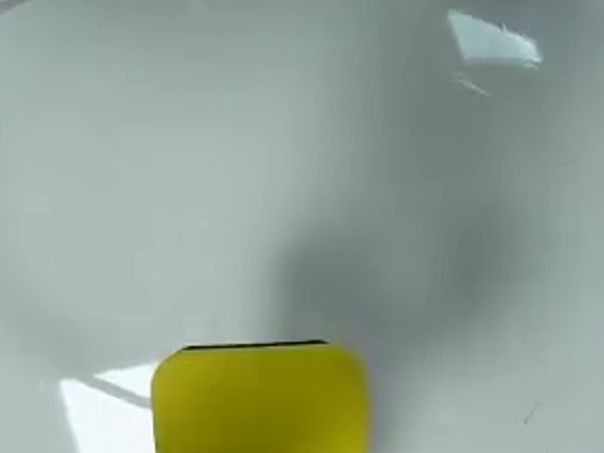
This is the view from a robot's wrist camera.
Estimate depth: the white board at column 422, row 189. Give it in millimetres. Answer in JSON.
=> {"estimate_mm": 206}
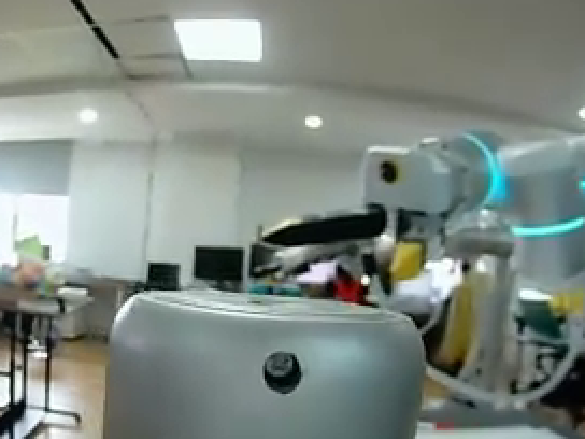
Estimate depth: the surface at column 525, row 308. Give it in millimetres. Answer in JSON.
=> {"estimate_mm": 2399}
